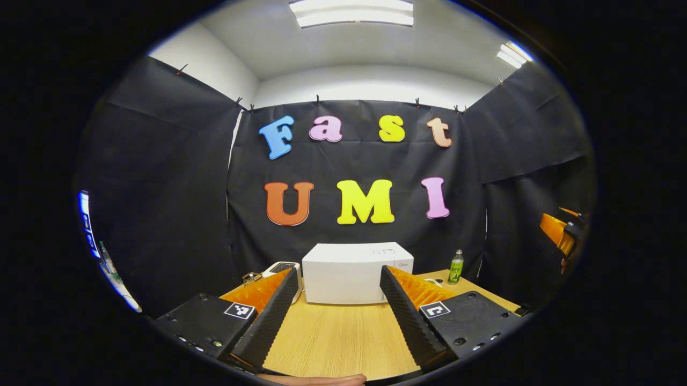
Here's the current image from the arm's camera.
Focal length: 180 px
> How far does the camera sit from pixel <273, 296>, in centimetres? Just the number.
8.7
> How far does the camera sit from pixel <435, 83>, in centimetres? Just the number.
149.7
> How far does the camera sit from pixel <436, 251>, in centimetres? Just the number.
94.5
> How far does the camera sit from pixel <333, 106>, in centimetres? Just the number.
111.7
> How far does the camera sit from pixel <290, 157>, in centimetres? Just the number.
107.3
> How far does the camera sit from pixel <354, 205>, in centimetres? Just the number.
102.8
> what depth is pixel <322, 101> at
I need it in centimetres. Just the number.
112.9
